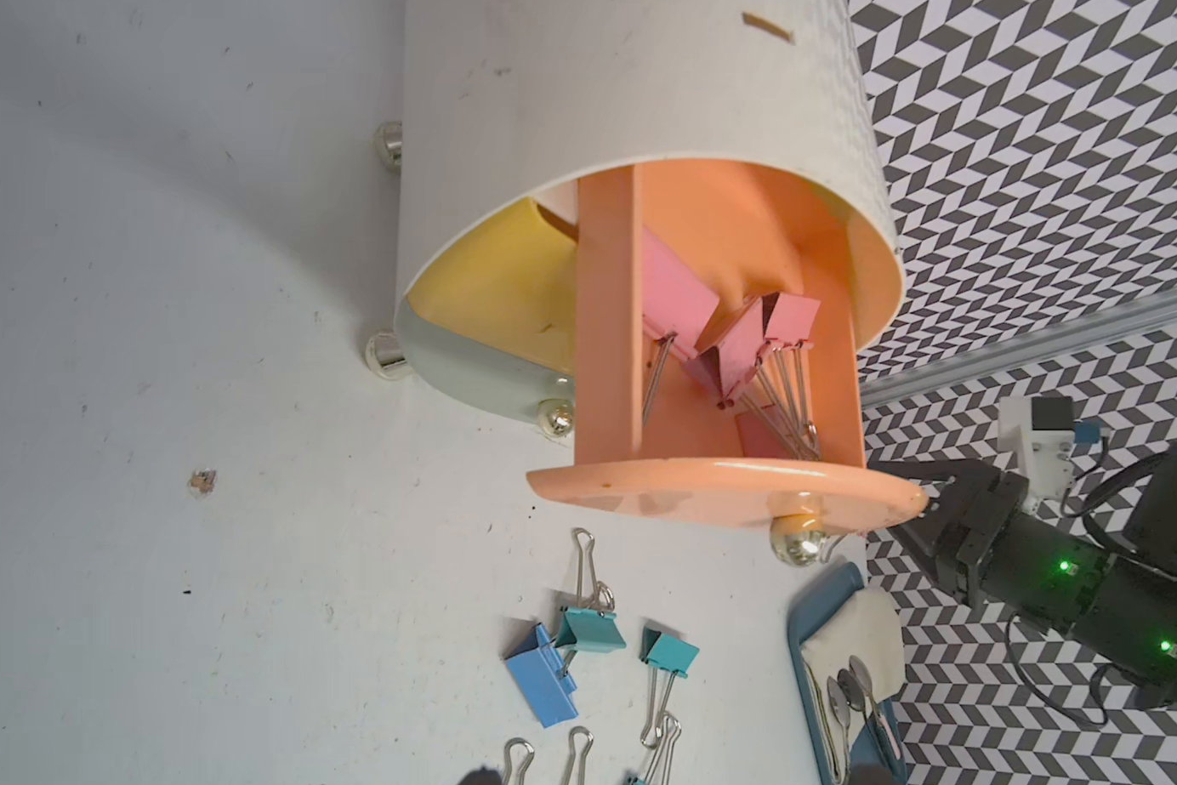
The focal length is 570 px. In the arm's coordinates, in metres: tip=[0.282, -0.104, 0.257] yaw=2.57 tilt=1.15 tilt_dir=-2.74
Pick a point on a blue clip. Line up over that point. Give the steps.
Blue clip: at (540, 673)
Where the gripper would land: (193, 733)
Offset right in the image ≈ 0.166 m
Offset up in the image ≈ 0.026 m
Image right, in the arm's axes = (cos(yaw), sin(yaw)) = (cos(2.57), sin(2.57)) = (-0.841, 0.541)
Image up, in the arm's axes = (-sin(yaw), cos(yaw)) = (-0.541, -0.841)
Move = offset right * image right + offset up * image up = 0.166 * (-0.841, 0.541) + 0.026 * (-0.541, -0.841) = (-0.154, 0.068) m
New position = tip + move = (0.282, -0.104) + (-0.154, 0.068) = (0.128, -0.036) m
Distance to move = sqrt((-0.154)^2 + 0.068^2) = 0.168 m
Lined up before the move (within 0.02 m)? 0.168 >= 0.02, so no
